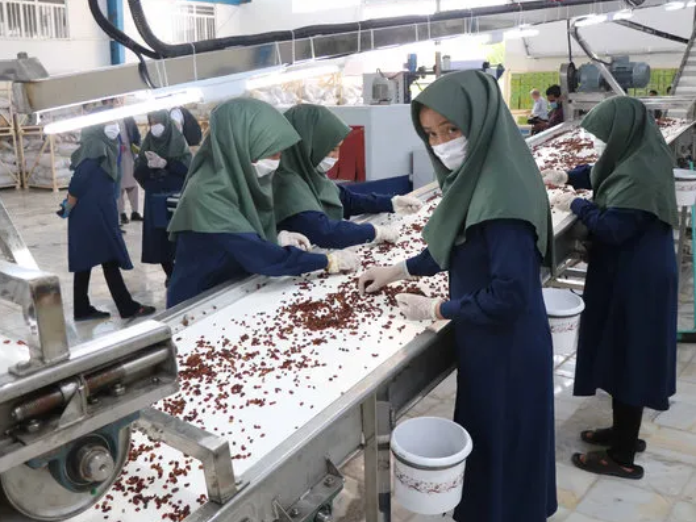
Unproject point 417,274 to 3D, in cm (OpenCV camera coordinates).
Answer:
(26, 5, 244)

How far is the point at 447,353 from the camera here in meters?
2.23

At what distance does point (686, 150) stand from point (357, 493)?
4403mm

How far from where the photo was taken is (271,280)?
8.74 ft

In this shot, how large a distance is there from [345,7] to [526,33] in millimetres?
15489

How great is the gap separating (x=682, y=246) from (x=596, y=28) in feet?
37.7

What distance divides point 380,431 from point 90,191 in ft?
13.1

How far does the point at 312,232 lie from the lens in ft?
10.0

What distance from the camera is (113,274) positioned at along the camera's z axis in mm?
5437

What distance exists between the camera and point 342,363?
76.6 inches

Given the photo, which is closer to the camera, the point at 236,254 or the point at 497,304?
the point at 497,304

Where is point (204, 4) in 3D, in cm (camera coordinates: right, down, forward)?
(-434, -775, 1979)

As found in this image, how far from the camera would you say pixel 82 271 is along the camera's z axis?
5304 mm

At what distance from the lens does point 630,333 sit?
9.92ft

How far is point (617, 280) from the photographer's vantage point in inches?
120

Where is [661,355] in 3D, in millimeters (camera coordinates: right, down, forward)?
(1422, 431, 3004)

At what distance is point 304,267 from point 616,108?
63.5 inches

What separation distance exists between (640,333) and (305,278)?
61.5 inches

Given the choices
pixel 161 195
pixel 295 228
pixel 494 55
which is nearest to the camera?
pixel 295 228

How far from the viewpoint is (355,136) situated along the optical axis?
5570 millimetres

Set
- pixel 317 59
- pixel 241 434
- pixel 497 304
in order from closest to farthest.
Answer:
pixel 241 434
pixel 497 304
pixel 317 59

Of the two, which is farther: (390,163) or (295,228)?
(390,163)
